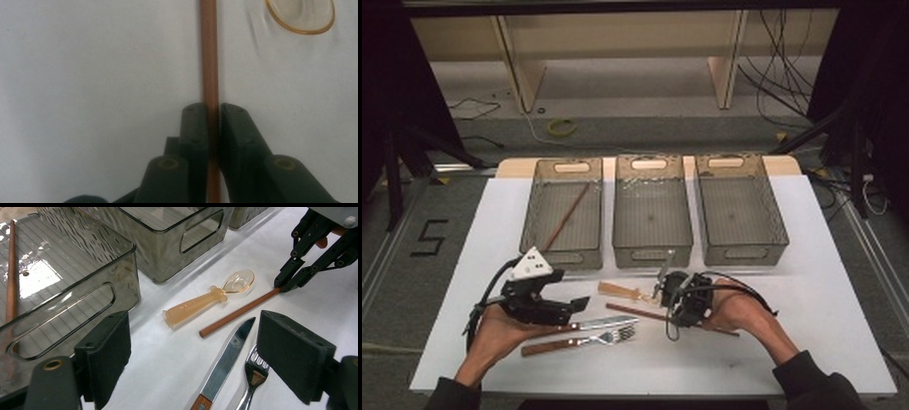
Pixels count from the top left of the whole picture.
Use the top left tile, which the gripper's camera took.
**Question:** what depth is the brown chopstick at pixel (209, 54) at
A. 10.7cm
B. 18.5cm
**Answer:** A.

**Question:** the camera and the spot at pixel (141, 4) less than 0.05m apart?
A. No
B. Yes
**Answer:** A.

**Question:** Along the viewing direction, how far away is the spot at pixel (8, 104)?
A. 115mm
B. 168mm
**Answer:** A.

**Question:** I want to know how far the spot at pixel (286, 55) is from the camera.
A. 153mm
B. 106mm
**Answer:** B.

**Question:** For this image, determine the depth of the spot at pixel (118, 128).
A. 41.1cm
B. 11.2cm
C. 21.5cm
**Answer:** B.

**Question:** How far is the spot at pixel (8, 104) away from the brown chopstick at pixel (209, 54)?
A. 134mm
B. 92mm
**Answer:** B.

